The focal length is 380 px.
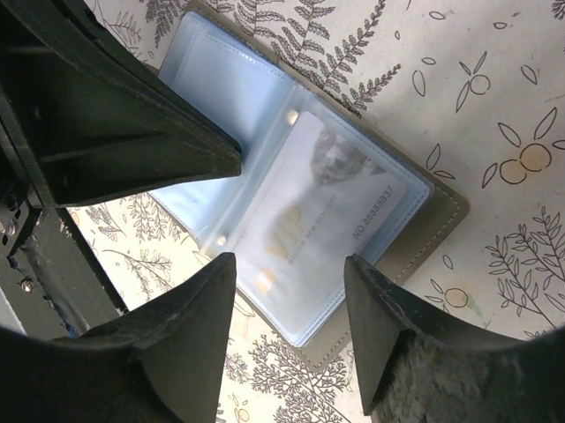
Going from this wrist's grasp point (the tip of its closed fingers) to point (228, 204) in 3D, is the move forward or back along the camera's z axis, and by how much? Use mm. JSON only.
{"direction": "forward", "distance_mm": 41}

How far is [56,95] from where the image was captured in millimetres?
142

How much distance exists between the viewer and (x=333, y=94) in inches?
6.30

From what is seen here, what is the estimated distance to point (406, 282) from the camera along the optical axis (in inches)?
6.15

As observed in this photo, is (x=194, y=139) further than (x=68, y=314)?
No

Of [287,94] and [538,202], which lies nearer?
[538,202]

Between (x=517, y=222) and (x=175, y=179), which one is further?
(x=175, y=179)

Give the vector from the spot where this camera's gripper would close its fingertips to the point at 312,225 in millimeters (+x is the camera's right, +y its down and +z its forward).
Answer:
(10, -14, 18)

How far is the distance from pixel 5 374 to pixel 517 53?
154 millimetres

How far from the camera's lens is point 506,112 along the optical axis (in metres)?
0.129

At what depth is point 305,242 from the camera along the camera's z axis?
170mm

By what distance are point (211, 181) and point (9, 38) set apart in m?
0.095

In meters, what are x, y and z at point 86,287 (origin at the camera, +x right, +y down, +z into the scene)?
(-0.140, 0.054, 0.273)

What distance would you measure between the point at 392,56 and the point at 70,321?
28.6cm

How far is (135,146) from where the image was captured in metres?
0.161

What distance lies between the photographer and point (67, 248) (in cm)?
27.7

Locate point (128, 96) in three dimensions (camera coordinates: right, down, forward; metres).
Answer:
(-0.058, -0.043, 0.144)

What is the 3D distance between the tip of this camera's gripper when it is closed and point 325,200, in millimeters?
32

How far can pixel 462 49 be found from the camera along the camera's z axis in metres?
0.133

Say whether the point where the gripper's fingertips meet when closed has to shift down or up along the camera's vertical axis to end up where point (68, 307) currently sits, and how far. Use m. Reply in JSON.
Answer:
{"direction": "down", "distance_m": 0.052}

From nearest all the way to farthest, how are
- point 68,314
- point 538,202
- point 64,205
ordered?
1. point 538,202
2. point 64,205
3. point 68,314

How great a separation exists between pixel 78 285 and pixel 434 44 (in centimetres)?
27.2

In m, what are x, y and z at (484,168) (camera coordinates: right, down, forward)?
(0.073, -0.015, 0.135)

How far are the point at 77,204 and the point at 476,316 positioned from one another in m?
0.167

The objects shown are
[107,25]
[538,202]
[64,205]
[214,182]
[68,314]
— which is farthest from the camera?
[68,314]

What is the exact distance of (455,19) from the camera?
133 mm
